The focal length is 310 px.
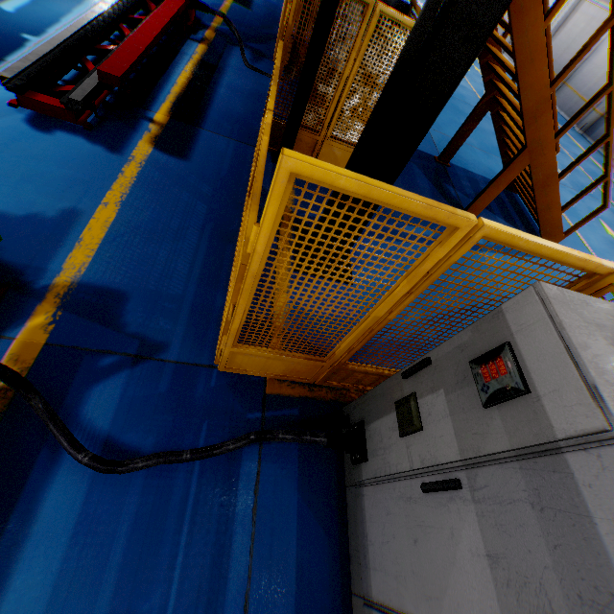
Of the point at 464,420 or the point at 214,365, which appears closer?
the point at 464,420

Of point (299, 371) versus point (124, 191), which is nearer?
point (299, 371)

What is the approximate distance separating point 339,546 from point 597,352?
7.68 ft

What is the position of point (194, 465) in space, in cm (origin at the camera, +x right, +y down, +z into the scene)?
(-90, 127, 246)

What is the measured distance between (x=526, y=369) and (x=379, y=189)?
1.05 meters

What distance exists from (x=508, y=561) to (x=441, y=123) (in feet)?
36.0

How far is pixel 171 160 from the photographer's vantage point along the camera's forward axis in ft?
14.2

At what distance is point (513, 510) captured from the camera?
133 centimetres

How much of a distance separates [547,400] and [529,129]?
556 centimetres

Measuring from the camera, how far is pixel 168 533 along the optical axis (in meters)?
2.19

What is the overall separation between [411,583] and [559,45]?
28434mm

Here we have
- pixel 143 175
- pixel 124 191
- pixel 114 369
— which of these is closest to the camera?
pixel 114 369

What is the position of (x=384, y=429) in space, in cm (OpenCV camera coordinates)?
(59, 93, 234)

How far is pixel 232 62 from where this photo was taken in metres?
6.68

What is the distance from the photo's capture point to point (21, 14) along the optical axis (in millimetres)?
4980

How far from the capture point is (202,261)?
3.57 meters

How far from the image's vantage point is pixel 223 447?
254cm

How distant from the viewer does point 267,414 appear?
9.43 feet

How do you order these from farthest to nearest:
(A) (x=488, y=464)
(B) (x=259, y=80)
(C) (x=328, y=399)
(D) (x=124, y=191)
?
(B) (x=259, y=80) → (D) (x=124, y=191) → (C) (x=328, y=399) → (A) (x=488, y=464)

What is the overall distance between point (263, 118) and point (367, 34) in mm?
1780

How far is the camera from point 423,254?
1.67 m

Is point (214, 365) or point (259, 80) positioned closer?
point (214, 365)

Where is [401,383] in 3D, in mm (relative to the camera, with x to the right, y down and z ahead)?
(693, 559, 2250)
